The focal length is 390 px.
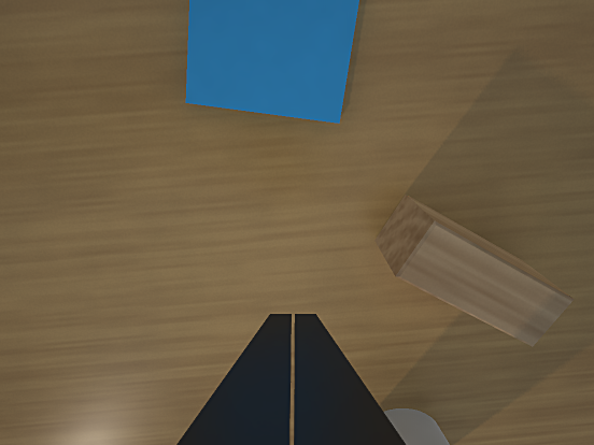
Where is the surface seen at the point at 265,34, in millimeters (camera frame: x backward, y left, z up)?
(-143, 12, 69)

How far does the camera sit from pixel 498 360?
203 millimetres

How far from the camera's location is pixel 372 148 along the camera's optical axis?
0.163 metres

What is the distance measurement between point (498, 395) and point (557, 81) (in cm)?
15.9

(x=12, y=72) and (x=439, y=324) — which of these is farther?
(x=439, y=324)

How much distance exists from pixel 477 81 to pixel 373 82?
42 millimetres

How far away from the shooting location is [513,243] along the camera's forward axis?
18.1 centimetres

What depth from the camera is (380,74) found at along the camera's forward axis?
0.153 metres

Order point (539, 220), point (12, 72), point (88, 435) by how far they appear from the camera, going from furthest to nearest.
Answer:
point (88, 435), point (539, 220), point (12, 72)

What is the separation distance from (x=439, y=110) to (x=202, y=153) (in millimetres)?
98

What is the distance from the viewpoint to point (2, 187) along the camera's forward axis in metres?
0.164

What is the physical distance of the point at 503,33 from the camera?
0.491 ft

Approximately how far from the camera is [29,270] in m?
0.177

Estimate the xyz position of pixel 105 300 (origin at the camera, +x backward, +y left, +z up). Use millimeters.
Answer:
(-183, 88, -36)

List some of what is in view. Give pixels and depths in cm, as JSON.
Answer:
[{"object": "block", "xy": [469, 272], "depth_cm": 14.4}, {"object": "tile", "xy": [272, 34], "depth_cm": 14.3}]

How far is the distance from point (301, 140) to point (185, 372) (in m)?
0.129

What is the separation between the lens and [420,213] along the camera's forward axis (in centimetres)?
14.9
